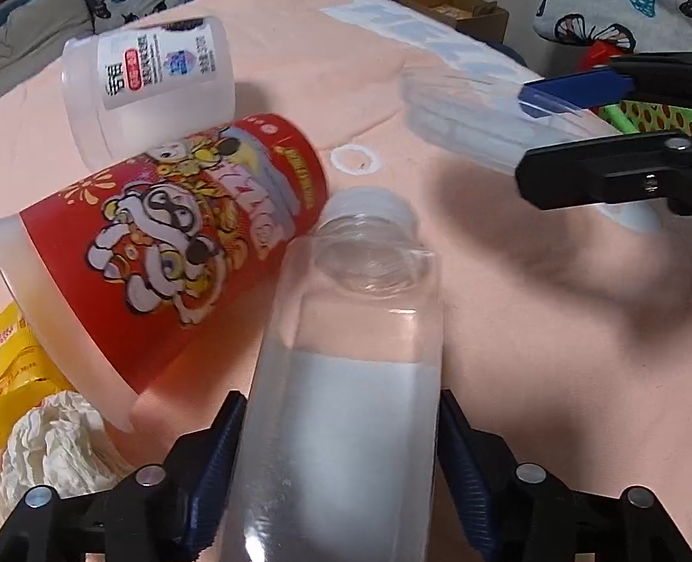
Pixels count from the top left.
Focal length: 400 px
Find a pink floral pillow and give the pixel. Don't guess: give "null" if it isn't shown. null
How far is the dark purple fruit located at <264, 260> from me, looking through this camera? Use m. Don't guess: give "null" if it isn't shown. null
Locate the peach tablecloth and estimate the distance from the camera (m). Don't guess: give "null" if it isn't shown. <564, 311>, 0.161 metres
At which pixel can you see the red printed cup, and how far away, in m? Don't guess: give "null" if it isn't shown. <169, 252>, 0.101 metres
